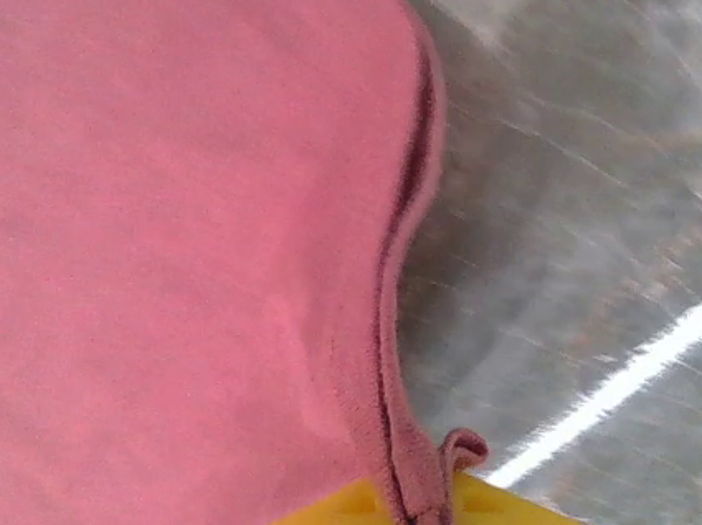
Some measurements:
Is point (x=337, y=159) less than 36 cm away from where the picture was taken? (Y/N)
Y
Please give distance of point (x=692, y=454) from point (x=192, y=241). (Unit: cm)
roughly 14.7 cm
Say how far point (x=131, y=81) is from point (x=296, y=342). (Unit: cm)
roughly 8.1 cm
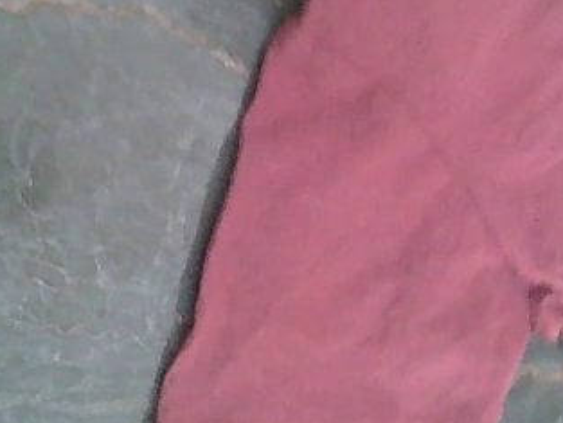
Is point (x=527, y=249) less than 10 cm away from where the picture was taken? (Y/N)
N
Please give distance of point (x=272, y=393) from point (x=186, y=168). (Unit: cm)
roughly 8.8 cm
Say how far point (x=297, y=44) is from point (x=527, y=249). (Unit: cm)
roughly 13.2 cm
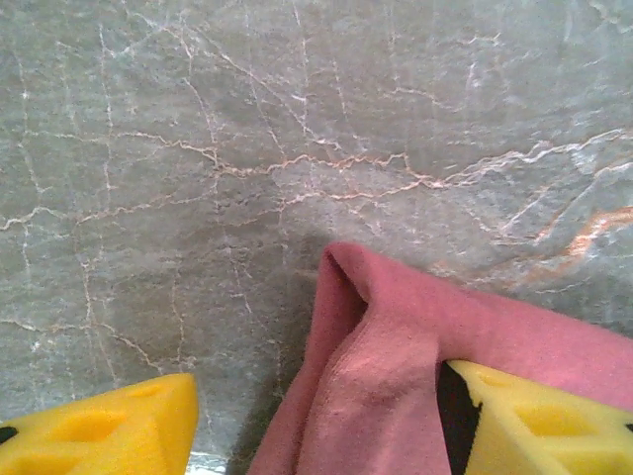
Is point (x=244, y=209) less than 19 cm away from where the picture was taken? (Y/N)
Y
Please give distance of point (x=102, y=459) from point (x=261, y=401). (Unit: cm)
roughly 6.1 cm
Say how far point (x=419, y=151) is from point (x=431, y=442). (Unit: cm)
roughly 8.1 cm
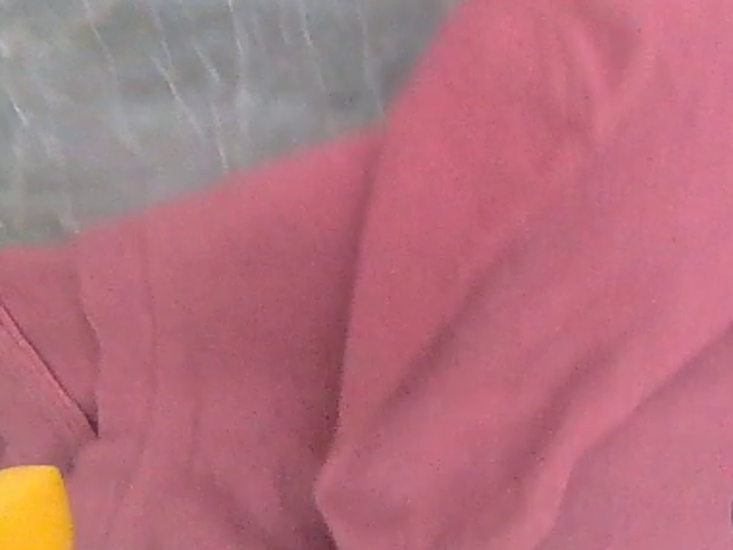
Is point (x=418, y=181) less than 26 cm away from where the picture was taken? (Y/N)
Y
Please give distance of point (x=585, y=233) from point (x=399, y=4). (Unit: cm)
roughly 8.3 cm
Say how far point (x=672, y=133) is from point (x=301, y=239). (Unit: cm)
roughly 10.2 cm
